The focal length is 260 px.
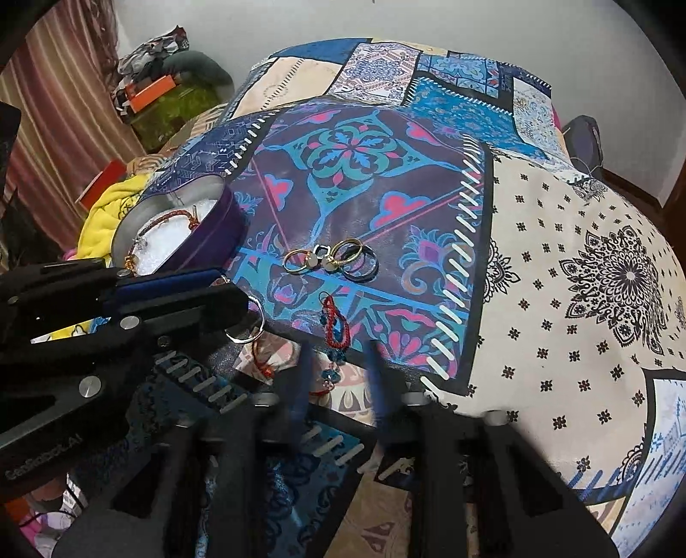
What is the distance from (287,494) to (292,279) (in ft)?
0.372

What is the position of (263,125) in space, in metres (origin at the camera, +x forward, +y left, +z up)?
(0.226, 0.072, 0.159)

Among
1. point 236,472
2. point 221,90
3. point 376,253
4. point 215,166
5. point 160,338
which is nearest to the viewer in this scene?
point 236,472

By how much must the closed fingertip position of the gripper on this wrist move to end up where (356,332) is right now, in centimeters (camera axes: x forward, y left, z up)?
(0.1, -1.0, 1.2)

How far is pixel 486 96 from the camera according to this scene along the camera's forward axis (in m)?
0.387

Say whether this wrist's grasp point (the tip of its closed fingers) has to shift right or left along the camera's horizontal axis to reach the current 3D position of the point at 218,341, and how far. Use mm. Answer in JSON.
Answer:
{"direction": "left", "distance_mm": 64}

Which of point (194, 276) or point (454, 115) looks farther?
point (454, 115)

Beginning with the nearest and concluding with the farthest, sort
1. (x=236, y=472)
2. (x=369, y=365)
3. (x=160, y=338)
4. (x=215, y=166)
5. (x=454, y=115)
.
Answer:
(x=236, y=472) → (x=160, y=338) → (x=369, y=365) → (x=215, y=166) → (x=454, y=115)

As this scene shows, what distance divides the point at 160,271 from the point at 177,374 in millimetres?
56

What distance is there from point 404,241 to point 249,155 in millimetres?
163

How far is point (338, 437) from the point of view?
9.8 centimetres

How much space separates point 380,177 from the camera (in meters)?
0.168

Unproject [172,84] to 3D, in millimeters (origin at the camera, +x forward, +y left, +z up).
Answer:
(955, 907, 1116)

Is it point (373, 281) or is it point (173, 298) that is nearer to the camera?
point (173, 298)

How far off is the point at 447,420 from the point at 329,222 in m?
0.133

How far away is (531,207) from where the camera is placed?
14.0 cm

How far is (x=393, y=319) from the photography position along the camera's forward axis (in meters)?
0.133

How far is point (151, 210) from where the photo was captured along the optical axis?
169 millimetres

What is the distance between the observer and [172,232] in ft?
0.505

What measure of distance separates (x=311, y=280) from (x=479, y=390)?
108 millimetres

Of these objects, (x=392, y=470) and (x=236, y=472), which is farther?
(x=392, y=470)

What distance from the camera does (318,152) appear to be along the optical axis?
0.190m

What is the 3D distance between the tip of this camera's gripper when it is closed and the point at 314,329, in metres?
0.018

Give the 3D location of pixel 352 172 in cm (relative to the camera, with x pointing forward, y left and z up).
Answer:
(17.4, -1.3, 7.8)

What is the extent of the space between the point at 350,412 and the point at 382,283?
72 mm

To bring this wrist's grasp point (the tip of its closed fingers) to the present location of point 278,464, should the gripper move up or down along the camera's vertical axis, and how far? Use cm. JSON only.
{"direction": "down", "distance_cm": 4.0}

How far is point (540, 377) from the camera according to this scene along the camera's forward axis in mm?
92
